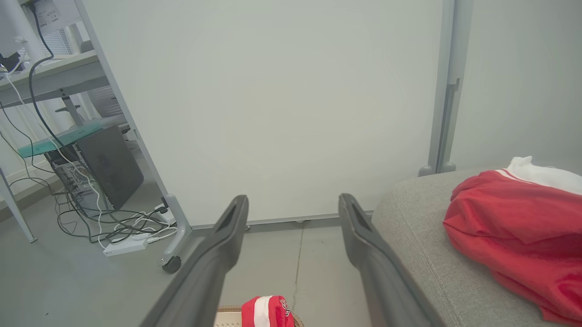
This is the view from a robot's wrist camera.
line length the computer tower at 109,165 to the spot at pixel 60,304: 91 cm
Euclidean the spot at pixel 534,50–the spot at pixel 162,238: 148 cm
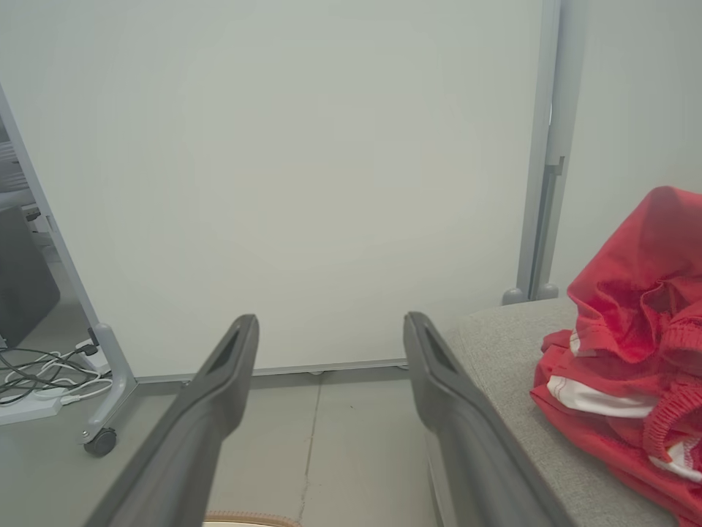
line length the seat at 502,345 to the clothing at 670,345: 20 cm
Euclidean the spot at pixel 439,197–the spot at pixel 156,368: 78 cm
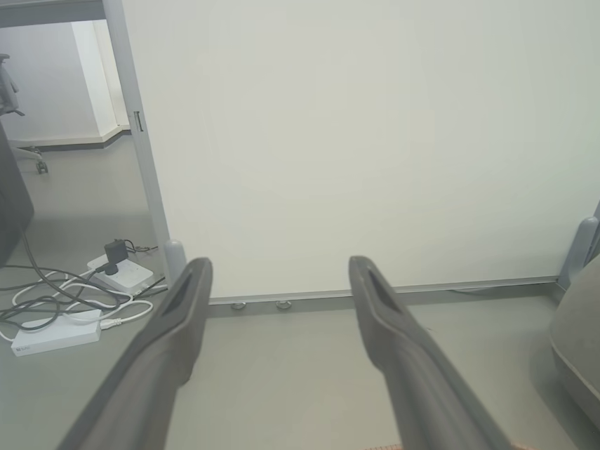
line length the spot at pixel 554,168 to the spot at pixel 16,421: 119 cm
Euclidean the spot at pixel 114,244–the spot at pixel 108,326: 30 cm
